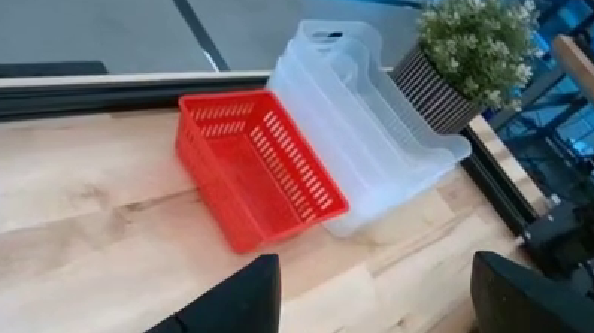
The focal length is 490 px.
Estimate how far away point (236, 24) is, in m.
2.316
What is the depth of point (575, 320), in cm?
7.2
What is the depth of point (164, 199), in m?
0.426
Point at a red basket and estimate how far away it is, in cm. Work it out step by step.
Pixel: (272, 194)
Edges: (200, 191), (300, 133)
Size in pixels = sqrt((300 - 200)^2 + (191 - 133)^2) = 116 px
Physical size ≈ 11.7 cm
Depth = focal length * physical size / size in pixels = 490 * 11.7 / 116 = 49.4 cm
